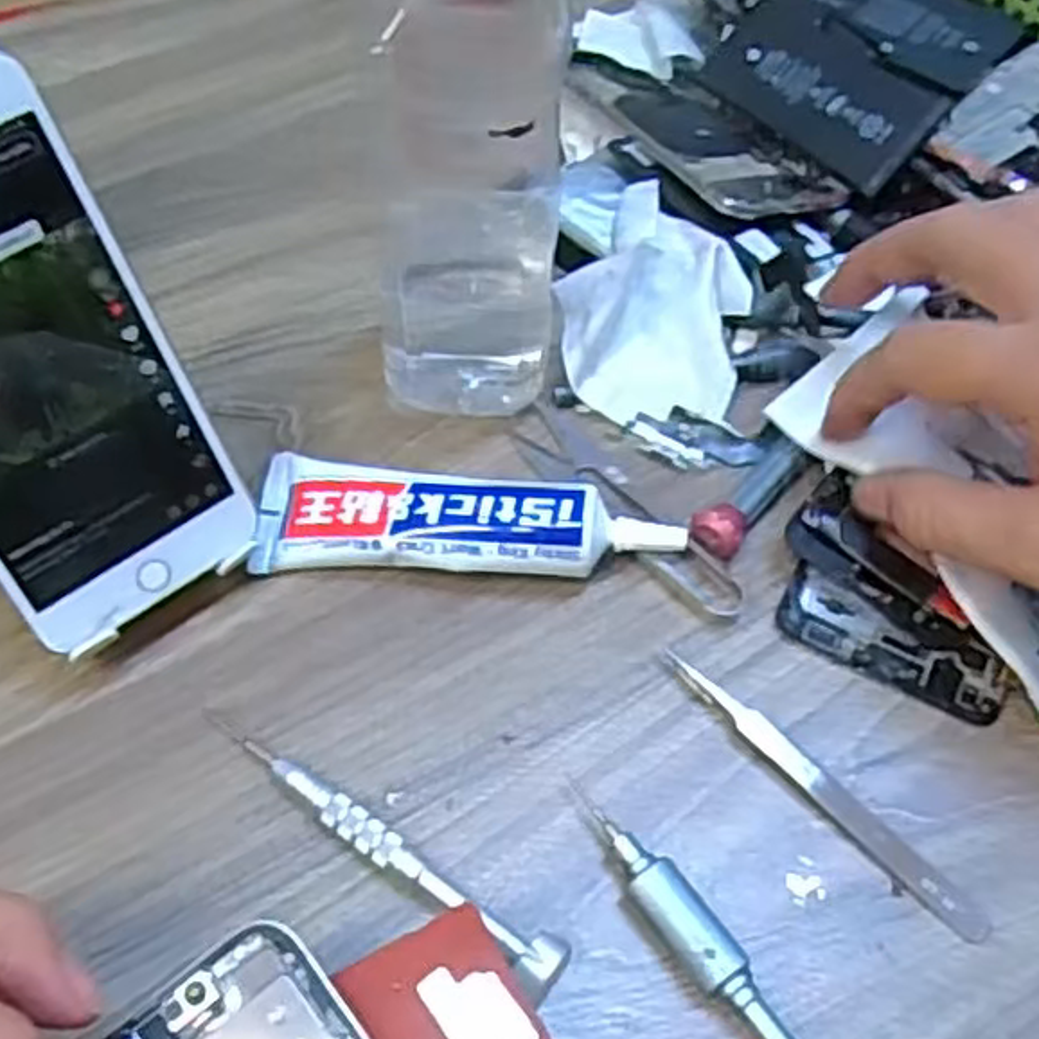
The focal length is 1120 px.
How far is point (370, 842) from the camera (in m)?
0.31
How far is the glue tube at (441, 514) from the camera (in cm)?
36.5
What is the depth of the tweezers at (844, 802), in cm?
33.0
